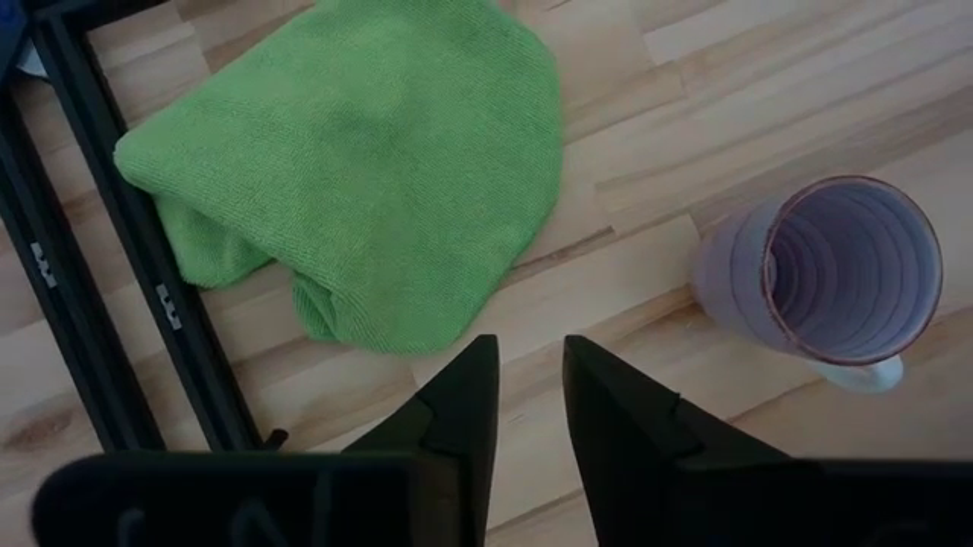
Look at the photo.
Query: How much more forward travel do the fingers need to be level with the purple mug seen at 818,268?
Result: approximately 172 millimeters
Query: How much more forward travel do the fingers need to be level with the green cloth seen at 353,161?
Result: approximately 187 millimeters
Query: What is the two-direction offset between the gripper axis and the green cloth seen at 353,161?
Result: left: 88 millimeters / up: 22 millimeters
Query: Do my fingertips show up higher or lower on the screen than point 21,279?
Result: lower
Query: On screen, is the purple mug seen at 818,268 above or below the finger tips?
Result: above
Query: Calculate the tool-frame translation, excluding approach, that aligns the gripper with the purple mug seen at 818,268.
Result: right: 180 millimeters / down: 36 millimeters
